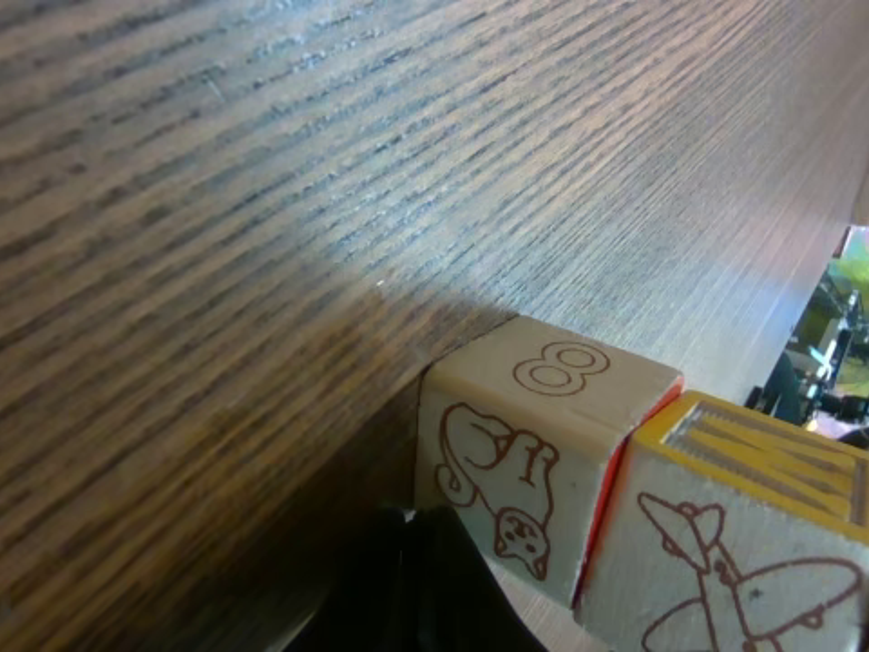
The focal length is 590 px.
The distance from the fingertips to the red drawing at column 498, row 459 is 2.1 centimeters.
